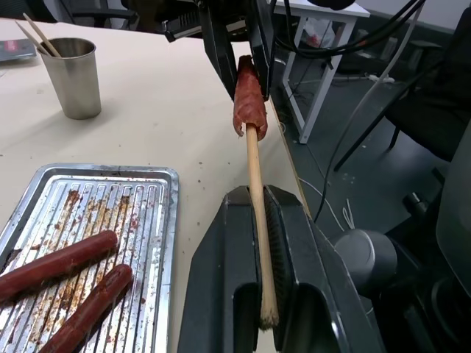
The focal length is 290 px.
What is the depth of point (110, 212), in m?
0.276
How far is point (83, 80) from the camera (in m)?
0.354
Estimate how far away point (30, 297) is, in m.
0.211
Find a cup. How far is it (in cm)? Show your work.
Position in the image: (71, 77)
Edges: (66, 38), (74, 118)
Span in the image = sqrt((74 - 66)^2 + (118 - 38)^2) = 80 px
Real span ≈ 9.9 cm
Depth = focal length * real span / span in the image = 290 * 9.9 / 80 = 35.9 cm
